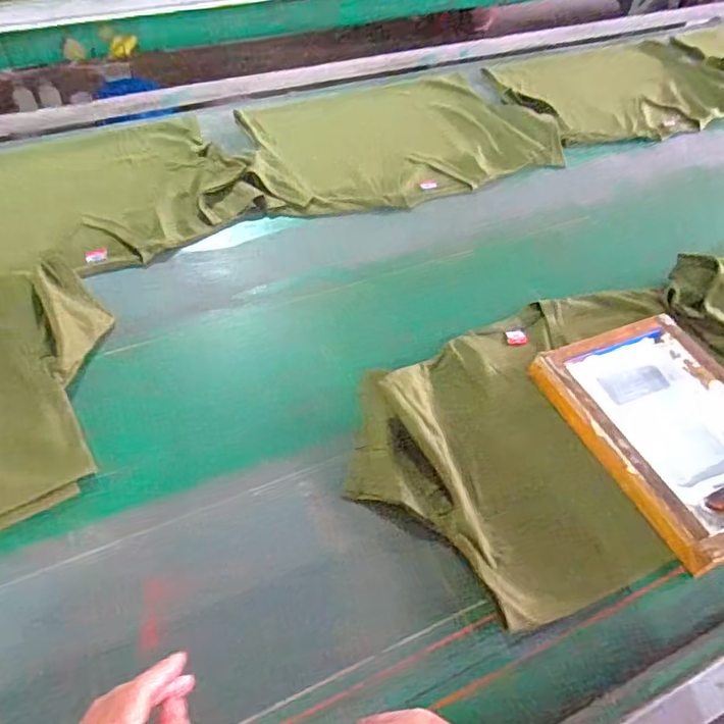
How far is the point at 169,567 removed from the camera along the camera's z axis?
646mm

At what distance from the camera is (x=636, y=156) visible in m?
1.203

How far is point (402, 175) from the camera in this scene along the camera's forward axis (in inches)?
42.67

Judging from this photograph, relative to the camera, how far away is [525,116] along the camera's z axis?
1.222m

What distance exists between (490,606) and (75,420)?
1.692ft

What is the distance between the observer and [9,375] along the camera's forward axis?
28.50 inches

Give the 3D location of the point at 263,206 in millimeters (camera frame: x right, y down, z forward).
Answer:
(-165, -260, 1002)

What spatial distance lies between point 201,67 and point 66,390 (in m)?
2.020

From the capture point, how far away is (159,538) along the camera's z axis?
0.659m

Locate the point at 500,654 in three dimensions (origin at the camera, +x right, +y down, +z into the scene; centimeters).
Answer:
(13.5, 28.6, 58.6)

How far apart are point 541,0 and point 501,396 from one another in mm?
2015

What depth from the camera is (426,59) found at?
1374mm

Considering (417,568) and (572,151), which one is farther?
(572,151)

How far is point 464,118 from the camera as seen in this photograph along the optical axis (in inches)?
48.81

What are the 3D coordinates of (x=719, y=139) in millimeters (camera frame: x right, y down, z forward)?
(766, -478, 1284)

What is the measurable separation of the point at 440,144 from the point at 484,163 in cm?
12.1

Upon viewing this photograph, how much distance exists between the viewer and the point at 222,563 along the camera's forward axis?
25.75 inches

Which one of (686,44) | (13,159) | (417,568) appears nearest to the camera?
(417,568)

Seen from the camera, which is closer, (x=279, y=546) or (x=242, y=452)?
(x=279, y=546)

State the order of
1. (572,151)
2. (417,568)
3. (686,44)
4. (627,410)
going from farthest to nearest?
(686,44), (572,151), (627,410), (417,568)

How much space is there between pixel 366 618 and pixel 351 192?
2.355ft

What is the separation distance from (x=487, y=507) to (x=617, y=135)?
89.8 cm

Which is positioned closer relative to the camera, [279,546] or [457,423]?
[279,546]
